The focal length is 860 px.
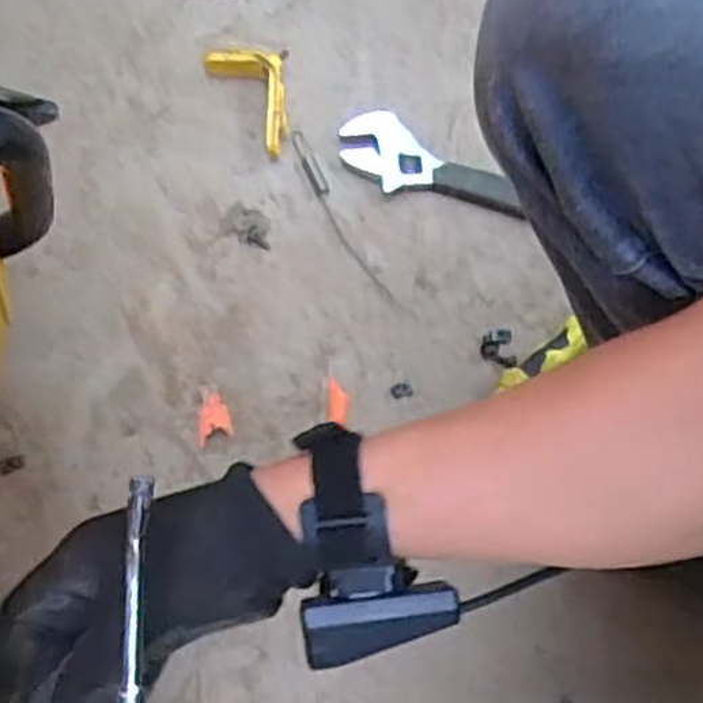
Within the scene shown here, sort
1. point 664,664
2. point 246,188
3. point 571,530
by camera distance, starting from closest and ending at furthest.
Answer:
point 571,530
point 664,664
point 246,188

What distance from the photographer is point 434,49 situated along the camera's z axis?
860mm

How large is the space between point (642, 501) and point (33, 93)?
27.08 inches

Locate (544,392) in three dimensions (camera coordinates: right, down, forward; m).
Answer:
(0.076, 0.016, 0.338)

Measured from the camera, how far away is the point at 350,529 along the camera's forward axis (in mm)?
346

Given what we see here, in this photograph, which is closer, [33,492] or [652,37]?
[652,37]

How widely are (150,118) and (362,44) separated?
220 mm

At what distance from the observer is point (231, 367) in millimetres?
697

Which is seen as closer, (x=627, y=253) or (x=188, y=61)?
(x=627, y=253)

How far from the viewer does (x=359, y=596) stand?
36.9 centimetres

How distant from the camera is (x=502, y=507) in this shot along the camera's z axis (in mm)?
335

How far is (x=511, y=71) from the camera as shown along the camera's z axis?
0.341 meters

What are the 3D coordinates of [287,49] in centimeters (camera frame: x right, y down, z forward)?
(-6.1, -28.5, 81.9)

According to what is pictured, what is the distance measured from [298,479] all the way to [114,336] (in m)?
0.404

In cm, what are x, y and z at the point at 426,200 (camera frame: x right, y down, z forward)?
(6.6, -13.3, 76.5)

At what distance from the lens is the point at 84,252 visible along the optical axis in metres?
0.757

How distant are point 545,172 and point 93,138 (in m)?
0.563

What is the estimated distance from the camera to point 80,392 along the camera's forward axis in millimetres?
688

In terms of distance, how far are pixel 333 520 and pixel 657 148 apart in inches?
7.37

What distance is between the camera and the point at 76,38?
844mm

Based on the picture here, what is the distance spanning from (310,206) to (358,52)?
191 millimetres

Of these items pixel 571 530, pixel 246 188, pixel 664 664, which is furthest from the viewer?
pixel 246 188

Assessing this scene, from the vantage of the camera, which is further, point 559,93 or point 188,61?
point 188,61
